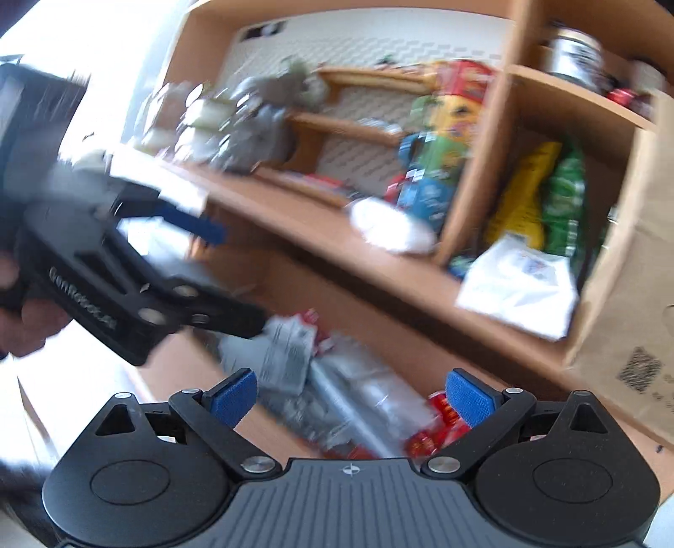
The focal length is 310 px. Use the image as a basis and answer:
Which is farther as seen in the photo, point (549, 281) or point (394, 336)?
point (394, 336)

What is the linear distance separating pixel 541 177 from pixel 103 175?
1.547 feet

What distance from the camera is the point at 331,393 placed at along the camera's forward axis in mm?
381

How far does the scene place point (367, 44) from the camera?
1.988 feet

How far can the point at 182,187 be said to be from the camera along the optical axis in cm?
50.9

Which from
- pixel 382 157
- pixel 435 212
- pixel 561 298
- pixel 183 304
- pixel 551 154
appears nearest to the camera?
pixel 183 304

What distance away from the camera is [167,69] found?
732 mm

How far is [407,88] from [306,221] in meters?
0.401

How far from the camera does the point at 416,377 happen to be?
46.8 centimetres

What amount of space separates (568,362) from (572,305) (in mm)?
49

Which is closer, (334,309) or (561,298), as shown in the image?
(561,298)

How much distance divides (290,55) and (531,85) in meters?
0.758

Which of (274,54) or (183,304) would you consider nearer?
(183,304)

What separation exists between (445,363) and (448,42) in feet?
2.160

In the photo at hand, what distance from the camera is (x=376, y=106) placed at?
0.627 m

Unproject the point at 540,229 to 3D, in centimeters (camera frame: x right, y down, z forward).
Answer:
(26.2, -9.0, 37.2)

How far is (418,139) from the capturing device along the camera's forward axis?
45.3 centimetres

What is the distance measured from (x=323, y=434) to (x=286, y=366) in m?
0.101

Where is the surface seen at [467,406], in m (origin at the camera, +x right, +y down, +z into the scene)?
(0.047, 0.044, 0.114)

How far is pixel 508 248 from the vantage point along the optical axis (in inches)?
13.36

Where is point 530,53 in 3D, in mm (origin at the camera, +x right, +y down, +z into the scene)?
(257, -343, 294)

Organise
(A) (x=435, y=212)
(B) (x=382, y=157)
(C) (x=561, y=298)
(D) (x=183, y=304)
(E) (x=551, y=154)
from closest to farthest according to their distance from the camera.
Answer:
(D) (x=183, y=304) < (C) (x=561, y=298) < (E) (x=551, y=154) < (A) (x=435, y=212) < (B) (x=382, y=157)

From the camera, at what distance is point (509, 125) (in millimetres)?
376
